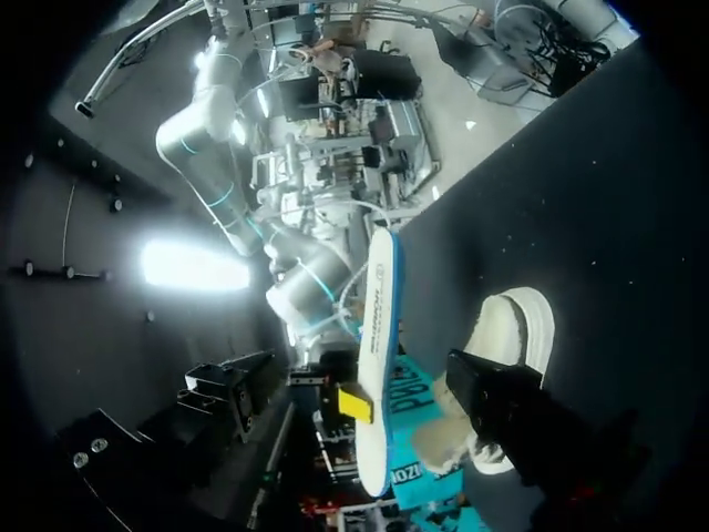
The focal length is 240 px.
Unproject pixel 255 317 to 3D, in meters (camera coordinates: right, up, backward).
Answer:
(-2.594, -1.078, -5.248)

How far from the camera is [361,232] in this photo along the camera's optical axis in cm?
140.1

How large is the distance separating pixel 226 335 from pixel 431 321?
14.085 ft

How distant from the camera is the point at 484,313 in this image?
214 mm

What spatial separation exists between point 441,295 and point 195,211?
3715 millimetres

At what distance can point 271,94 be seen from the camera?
4.472 m

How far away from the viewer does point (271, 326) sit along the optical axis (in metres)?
5.590

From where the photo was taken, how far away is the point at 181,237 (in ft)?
8.133

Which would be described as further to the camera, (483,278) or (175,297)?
(175,297)

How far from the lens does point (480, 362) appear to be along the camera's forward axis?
0.270 ft

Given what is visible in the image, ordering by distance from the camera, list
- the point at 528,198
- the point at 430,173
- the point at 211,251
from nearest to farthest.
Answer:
1. the point at 528,198
2. the point at 430,173
3. the point at 211,251

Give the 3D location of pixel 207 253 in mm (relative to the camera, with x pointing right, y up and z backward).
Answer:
(-2491, 328, -3198)

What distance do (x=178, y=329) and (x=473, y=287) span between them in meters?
3.367

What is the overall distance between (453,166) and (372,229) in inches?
30.57

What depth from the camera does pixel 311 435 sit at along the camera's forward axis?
166.35 inches

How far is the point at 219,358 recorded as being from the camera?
328.1 centimetres

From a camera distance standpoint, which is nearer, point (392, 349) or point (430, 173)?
point (392, 349)

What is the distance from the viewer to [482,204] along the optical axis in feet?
0.844

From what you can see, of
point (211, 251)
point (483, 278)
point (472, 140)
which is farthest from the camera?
point (211, 251)

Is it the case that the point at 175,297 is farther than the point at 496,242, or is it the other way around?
the point at 175,297

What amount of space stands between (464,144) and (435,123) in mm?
441

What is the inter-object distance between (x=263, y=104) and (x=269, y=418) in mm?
7758

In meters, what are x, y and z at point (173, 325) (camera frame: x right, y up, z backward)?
(-2.417, -0.666, -2.236)
